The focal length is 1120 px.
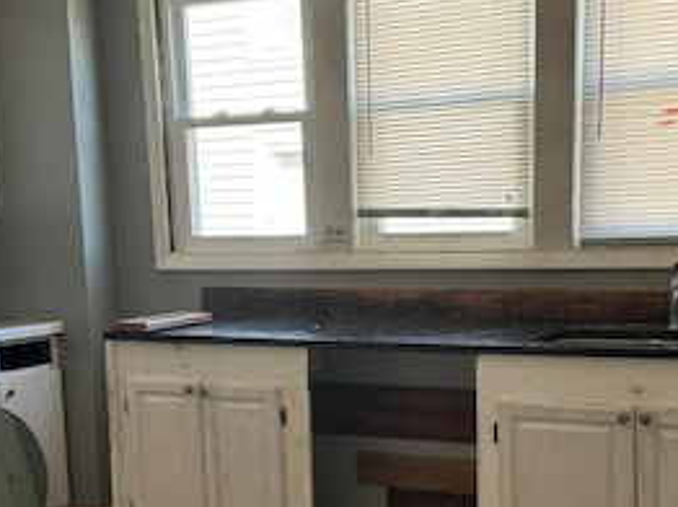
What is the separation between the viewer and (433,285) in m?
4.16

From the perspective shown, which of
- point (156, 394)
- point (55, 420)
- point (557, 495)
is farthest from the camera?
point (55, 420)

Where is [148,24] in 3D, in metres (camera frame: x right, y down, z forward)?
(-0.78, -0.93, 4.74)

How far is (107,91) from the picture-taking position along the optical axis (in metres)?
4.88

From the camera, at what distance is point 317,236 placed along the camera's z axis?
4410mm

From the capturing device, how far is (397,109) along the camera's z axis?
4.23m

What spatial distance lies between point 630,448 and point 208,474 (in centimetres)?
151

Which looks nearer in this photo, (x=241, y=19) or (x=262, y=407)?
(x=262, y=407)

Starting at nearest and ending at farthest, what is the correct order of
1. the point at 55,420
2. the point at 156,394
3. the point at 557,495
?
1. the point at 557,495
2. the point at 156,394
3. the point at 55,420

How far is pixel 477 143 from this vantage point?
409 cm

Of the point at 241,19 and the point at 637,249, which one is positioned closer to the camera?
the point at 637,249

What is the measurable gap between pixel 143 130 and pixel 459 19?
147 cm

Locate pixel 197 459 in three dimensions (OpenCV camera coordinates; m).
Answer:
(-0.50, 0.73, 3.91)

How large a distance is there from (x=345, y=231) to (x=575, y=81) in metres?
1.03

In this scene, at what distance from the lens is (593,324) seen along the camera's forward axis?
3.82 m

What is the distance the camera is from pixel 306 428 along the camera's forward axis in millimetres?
3733

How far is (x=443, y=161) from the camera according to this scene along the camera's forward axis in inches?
164

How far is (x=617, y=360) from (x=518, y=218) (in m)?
0.96

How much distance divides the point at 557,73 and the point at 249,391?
152 cm

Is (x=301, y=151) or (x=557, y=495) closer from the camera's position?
(x=557, y=495)

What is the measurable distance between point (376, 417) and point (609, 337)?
972 mm

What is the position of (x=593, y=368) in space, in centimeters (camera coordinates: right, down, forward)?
(75, 34, 324)

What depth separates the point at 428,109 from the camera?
13.7 ft
